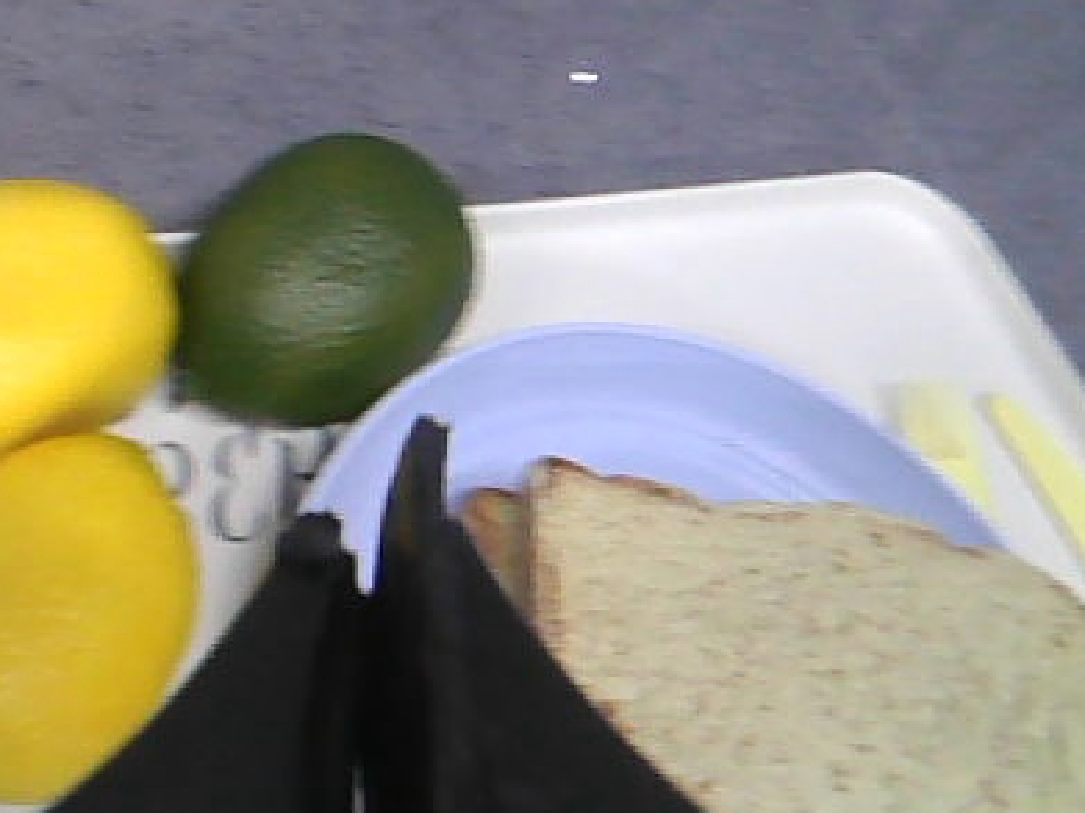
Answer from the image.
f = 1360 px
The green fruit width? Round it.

0.07 m

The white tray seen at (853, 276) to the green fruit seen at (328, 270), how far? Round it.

0.23 m

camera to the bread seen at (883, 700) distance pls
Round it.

0.31 m

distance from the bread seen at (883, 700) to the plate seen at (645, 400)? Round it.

0.12 m

